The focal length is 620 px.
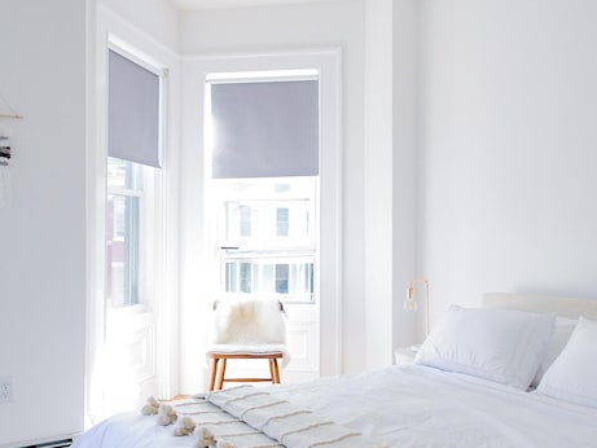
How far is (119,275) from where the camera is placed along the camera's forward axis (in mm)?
3942

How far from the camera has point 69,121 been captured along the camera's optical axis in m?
3.23

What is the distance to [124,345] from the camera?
3860 millimetres

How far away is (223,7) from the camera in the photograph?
434 cm

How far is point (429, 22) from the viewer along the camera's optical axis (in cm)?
393

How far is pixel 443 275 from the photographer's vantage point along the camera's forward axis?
12.4 ft

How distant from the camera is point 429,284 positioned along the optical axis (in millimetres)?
3876

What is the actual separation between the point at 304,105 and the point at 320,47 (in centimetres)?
40

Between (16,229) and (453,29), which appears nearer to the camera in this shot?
(16,229)

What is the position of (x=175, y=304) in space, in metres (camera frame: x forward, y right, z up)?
(4.35, -0.85, -0.56)

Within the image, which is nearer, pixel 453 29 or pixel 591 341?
pixel 591 341

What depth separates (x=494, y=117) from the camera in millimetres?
3493

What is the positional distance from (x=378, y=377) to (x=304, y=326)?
63.9 inches

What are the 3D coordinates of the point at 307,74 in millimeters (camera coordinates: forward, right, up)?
(4336, 64, 1035)

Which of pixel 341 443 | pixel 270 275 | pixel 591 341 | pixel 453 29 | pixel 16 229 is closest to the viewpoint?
pixel 341 443

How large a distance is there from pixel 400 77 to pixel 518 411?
2.38 metres

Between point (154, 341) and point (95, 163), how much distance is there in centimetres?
137

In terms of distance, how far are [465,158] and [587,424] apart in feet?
6.34

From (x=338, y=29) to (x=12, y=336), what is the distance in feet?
9.02

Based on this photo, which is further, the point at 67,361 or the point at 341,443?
the point at 67,361

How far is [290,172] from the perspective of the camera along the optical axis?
435 cm

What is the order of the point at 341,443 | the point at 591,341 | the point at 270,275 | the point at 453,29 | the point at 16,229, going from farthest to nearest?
the point at 270,275 > the point at 453,29 > the point at 16,229 > the point at 591,341 > the point at 341,443

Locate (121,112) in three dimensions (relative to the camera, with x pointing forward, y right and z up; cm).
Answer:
(377, -106, 67)
